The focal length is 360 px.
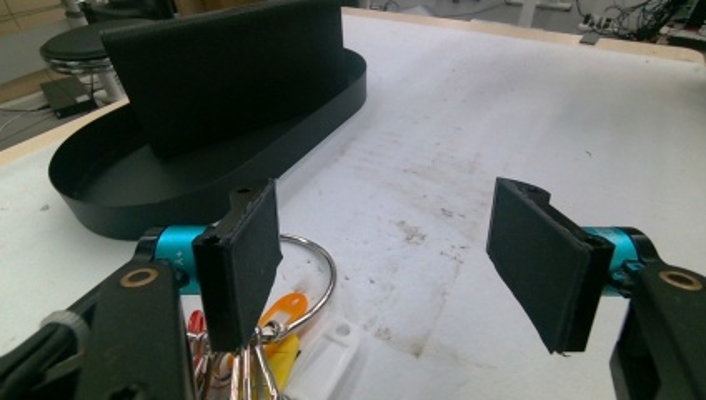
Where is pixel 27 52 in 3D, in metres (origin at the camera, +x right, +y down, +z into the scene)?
(-1.291, -0.584, 1.424)

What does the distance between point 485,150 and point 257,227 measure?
24.5 cm

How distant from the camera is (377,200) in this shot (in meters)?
0.25

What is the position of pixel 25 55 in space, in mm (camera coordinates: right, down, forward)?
(-1298, -571, 1425)

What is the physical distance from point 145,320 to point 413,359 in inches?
5.45

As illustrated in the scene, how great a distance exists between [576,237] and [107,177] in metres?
0.32

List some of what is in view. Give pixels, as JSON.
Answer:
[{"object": "key ring", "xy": [308, 275]}]

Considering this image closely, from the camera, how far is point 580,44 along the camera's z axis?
0.47 metres

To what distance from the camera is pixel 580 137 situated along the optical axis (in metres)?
0.30

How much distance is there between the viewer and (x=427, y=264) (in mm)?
209

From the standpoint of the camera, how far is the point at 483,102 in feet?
1.17

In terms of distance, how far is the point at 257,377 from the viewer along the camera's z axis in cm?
14.5

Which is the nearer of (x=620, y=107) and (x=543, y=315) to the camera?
(x=543, y=315)

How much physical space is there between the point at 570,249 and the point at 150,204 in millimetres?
214

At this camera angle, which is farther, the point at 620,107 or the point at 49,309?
the point at 620,107

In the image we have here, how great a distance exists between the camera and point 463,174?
0.27 metres

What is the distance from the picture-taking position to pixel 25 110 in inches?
71.78

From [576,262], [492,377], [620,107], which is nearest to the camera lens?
[576,262]
